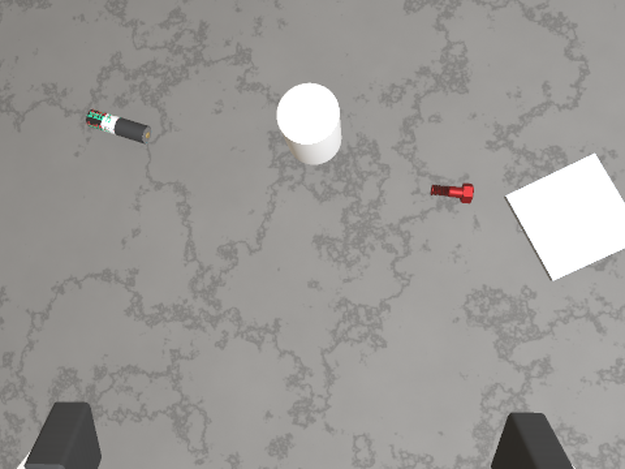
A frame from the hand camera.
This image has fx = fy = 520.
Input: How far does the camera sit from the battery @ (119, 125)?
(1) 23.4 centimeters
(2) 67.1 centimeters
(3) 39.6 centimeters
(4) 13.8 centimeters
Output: (3) 39.6 centimeters
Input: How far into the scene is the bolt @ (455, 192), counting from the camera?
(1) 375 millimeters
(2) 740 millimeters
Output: (1) 375 millimeters
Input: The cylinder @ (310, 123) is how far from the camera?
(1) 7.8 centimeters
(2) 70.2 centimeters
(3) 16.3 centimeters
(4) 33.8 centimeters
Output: (4) 33.8 centimeters
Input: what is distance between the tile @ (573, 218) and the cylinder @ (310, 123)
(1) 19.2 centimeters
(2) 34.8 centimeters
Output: (1) 19.2 centimeters
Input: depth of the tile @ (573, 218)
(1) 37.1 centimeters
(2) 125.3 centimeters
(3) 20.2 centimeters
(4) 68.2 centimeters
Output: (1) 37.1 centimeters
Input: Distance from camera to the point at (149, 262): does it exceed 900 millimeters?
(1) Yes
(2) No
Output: (2) No
